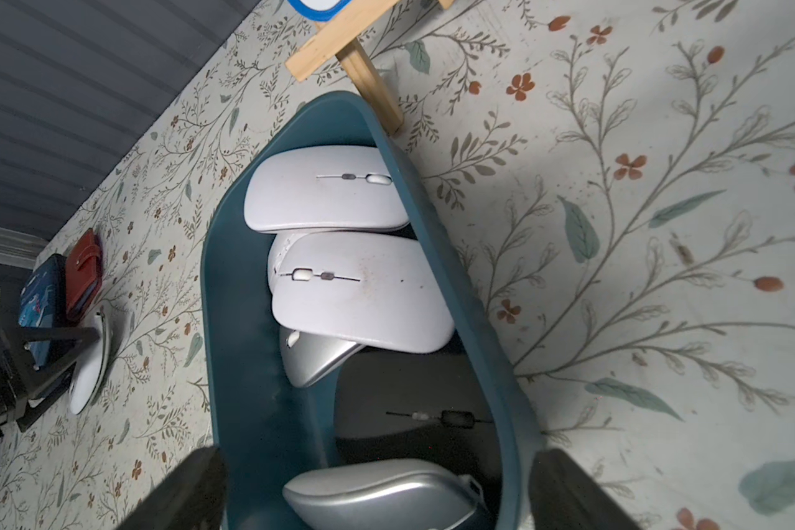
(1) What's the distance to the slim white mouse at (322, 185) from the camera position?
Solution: 10.2 inches
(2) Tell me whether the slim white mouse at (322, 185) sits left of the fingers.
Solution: yes
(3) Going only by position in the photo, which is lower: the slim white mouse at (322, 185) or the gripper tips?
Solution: the gripper tips
